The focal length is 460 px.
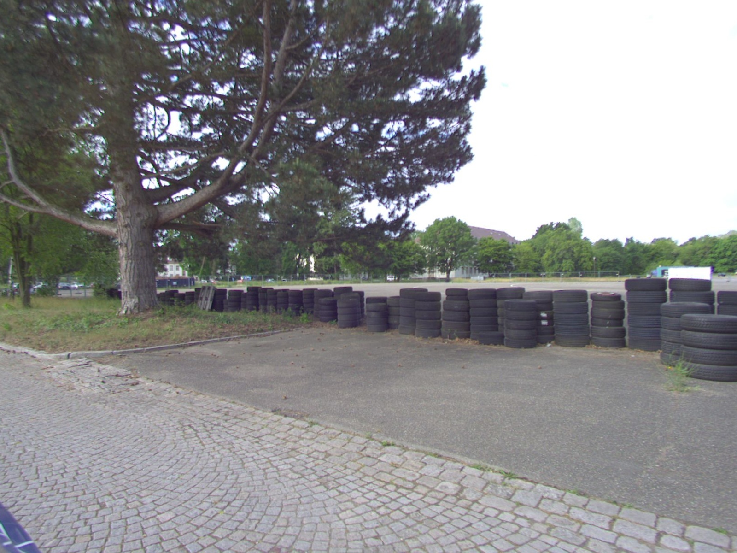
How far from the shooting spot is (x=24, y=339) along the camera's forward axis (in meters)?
11.0

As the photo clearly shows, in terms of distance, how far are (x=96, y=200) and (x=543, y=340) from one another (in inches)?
719

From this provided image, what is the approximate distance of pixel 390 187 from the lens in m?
13.4

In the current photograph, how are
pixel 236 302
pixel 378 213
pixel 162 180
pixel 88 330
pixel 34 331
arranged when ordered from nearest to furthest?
1. pixel 88 330
2. pixel 34 331
3. pixel 162 180
4. pixel 378 213
5. pixel 236 302

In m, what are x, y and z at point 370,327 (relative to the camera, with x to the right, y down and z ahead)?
(0.05, 1.34, 12.37)

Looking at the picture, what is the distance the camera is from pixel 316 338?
11.4m

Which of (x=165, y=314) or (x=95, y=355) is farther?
(x=165, y=314)

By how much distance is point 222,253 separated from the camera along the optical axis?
1982 centimetres

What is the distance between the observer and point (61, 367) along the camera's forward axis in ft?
27.0

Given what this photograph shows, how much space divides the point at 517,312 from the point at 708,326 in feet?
11.0

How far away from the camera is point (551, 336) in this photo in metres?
9.57

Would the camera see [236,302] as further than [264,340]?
Yes

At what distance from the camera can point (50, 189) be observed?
62.2ft

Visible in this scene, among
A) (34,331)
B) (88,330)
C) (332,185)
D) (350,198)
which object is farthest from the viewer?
(34,331)

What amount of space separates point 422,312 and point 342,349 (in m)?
2.55

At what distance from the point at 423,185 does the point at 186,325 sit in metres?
9.28

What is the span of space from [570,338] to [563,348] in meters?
0.23

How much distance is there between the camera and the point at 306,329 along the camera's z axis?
1350 cm

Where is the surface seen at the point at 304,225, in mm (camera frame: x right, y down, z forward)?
(-1299, -1013, 9317)

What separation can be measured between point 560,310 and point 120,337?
9399mm

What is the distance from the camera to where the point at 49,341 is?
10252mm

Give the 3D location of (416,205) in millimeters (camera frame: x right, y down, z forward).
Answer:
(1515, -2195, 14628)
